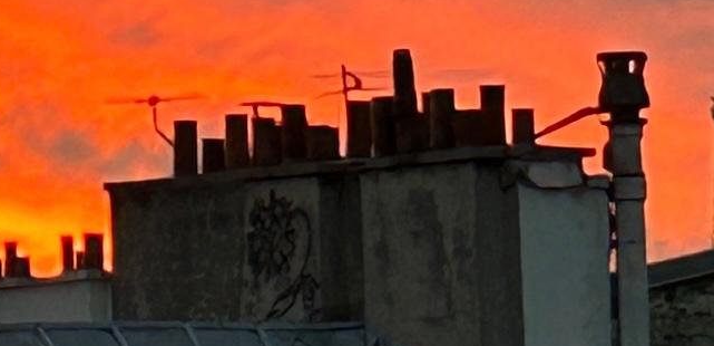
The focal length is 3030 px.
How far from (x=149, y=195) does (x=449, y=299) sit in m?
3.23

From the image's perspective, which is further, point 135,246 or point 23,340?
point 135,246

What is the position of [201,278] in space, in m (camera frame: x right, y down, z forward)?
(-1.08, 0.73, 21.03)

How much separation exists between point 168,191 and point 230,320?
3.91 feet

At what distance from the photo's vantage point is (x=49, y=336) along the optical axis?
18.5 m

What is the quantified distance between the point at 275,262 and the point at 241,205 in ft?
1.83

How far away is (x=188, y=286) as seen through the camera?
69.4 ft

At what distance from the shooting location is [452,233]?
62.2 feet

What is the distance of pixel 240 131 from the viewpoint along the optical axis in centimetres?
2080

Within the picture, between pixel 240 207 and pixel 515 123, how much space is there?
6.76 ft

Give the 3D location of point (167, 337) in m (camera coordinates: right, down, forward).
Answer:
(-1.19, 1.04, 19.14)

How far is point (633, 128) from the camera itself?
19.7 meters

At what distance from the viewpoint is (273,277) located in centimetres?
2038

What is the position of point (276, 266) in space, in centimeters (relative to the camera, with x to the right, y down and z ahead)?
(-54, 62, 2033)

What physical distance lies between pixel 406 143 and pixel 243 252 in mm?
1764

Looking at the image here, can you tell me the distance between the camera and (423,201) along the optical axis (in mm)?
19186

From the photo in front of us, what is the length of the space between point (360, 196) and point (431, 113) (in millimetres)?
818

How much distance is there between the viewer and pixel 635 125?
1967cm

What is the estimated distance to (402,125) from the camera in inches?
769
